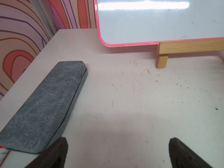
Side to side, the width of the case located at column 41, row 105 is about 0.079 meters.
